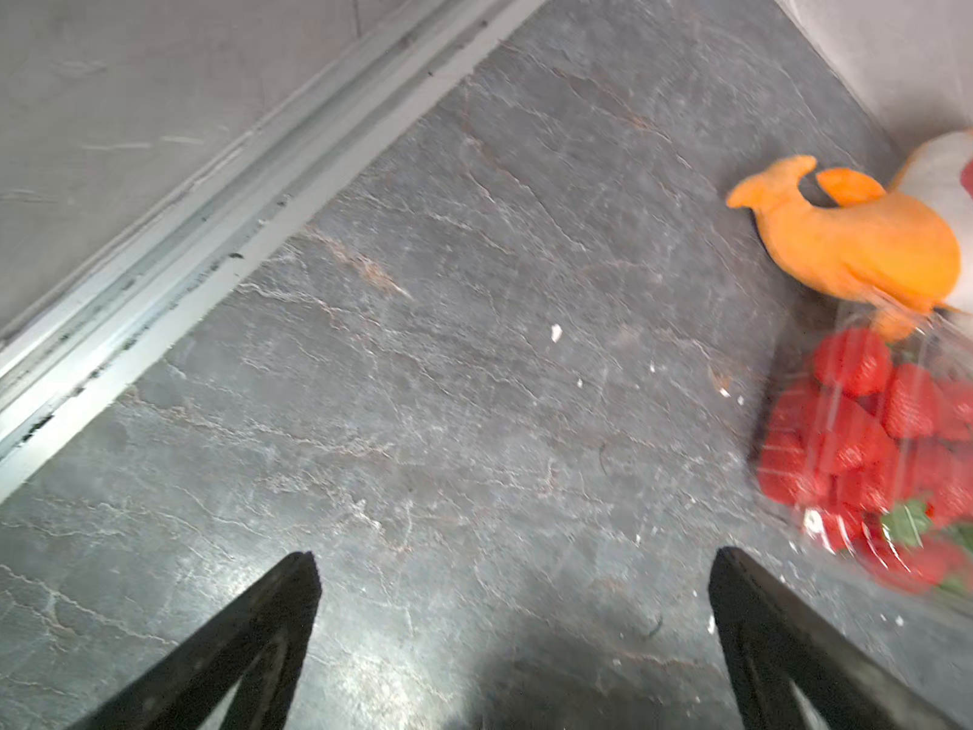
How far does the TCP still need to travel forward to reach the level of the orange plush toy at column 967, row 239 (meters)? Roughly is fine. around 0.19 meters
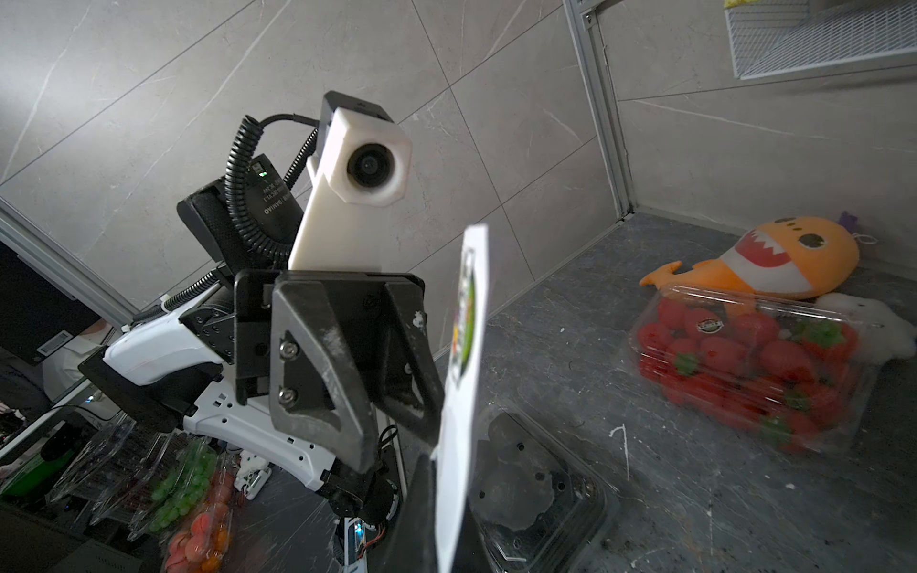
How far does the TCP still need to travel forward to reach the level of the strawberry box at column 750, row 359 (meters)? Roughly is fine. around 0.23 meters
